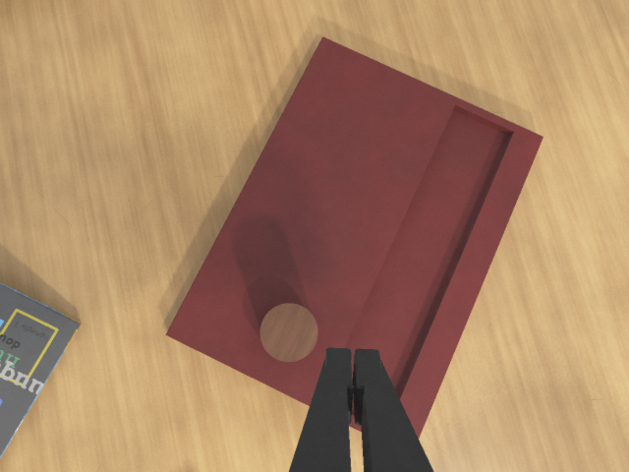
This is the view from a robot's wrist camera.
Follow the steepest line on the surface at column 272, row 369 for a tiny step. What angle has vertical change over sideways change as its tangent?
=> 0 deg
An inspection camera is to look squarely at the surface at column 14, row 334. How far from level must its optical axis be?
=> 77 deg
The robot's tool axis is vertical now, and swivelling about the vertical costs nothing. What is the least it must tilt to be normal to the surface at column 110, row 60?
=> 0 deg
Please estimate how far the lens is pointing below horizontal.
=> 79 deg
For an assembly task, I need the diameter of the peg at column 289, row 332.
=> 0.028 m
